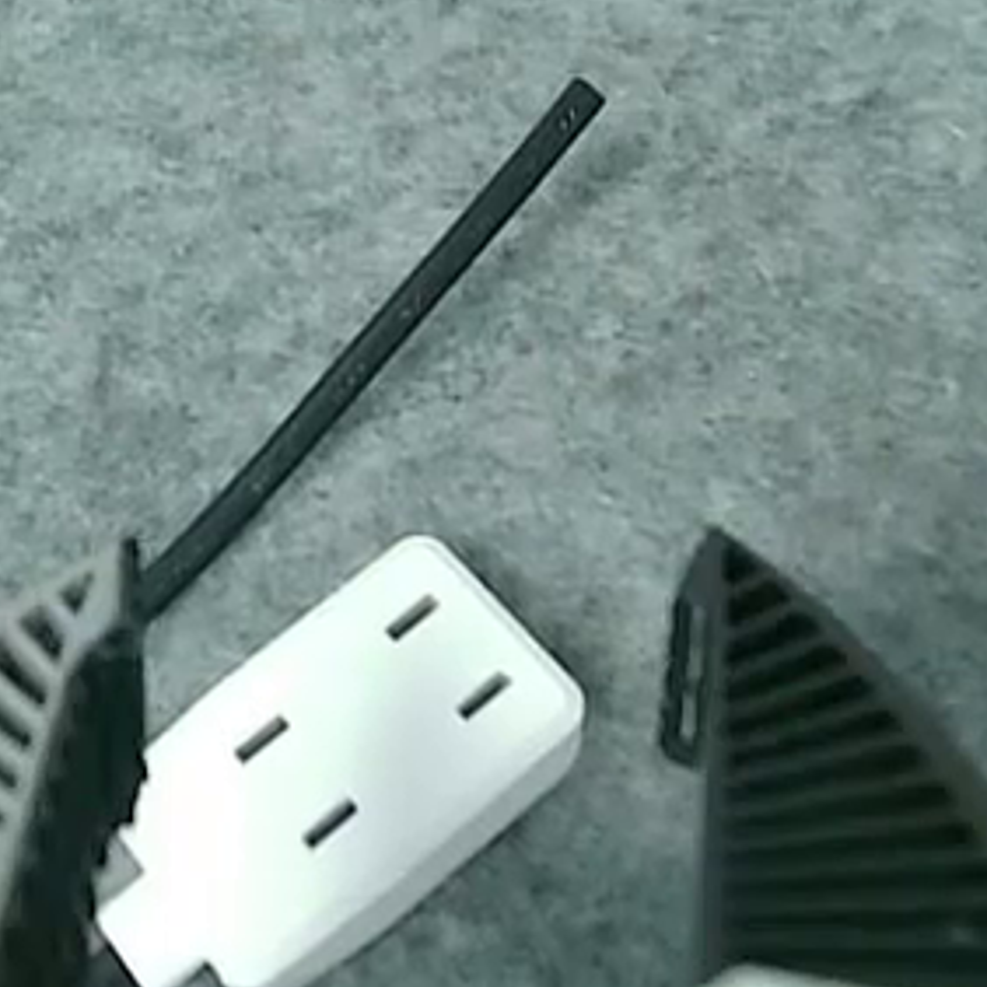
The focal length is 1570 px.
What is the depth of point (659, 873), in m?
0.182
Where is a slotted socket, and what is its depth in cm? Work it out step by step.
Location: (358, 796)
Edges: (125, 959), (515, 624)
Span in the image = √((515 - 125)² + (959 - 624)²) = 514 px
True span ≈ 5.7 cm
Depth = focal length × true span / span in the image = 1570 × 5.7 / 514 = 17.4 cm
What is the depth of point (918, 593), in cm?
19.6
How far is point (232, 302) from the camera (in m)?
0.231
